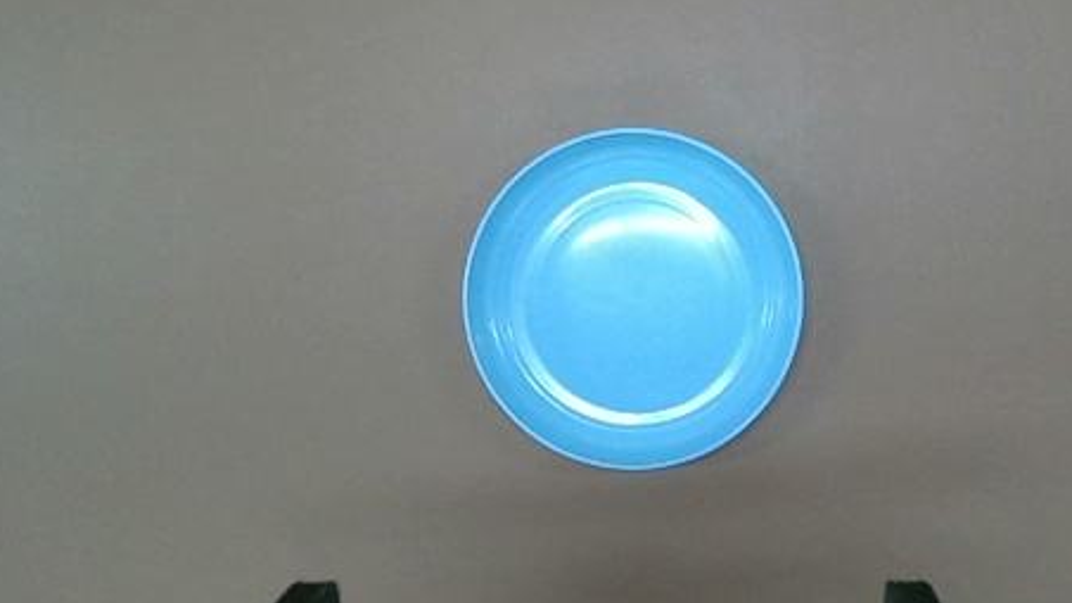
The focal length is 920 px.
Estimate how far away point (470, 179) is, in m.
0.563
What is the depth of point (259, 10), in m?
0.569
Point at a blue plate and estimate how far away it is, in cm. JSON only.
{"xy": [632, 264], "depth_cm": 55.1}
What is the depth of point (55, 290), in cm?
57.0
